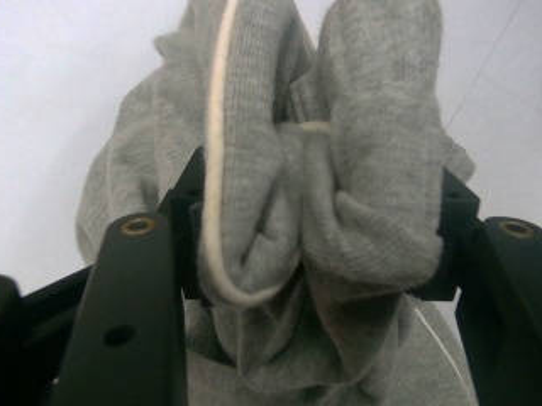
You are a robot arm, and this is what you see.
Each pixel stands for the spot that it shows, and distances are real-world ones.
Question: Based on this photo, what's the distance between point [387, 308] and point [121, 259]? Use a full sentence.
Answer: The direct distance between point [387, 308] and point [121, 259] works out to 6.0 centimetres.

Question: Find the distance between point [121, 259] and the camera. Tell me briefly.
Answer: The range from the camera to point [121, 259] is 7.0 centimetres.

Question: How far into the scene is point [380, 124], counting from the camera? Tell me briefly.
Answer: Measured from the camera, point [380, 124] is 7.3 centimetres away.

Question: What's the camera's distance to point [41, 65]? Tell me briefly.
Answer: The depth of point [41, 65] is 24.1 centimetres.

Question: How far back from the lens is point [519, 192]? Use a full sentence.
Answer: The distance between the camera and point [519, 192] comes out to 22.3 centimetres.

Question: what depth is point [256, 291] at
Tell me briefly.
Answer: The z-distance from the camera to point [256, 291] is 8.2 centimetres.

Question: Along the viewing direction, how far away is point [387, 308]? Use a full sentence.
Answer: From the viewpoint of this photo, point [387, 308] is 8.6 centimetres away.

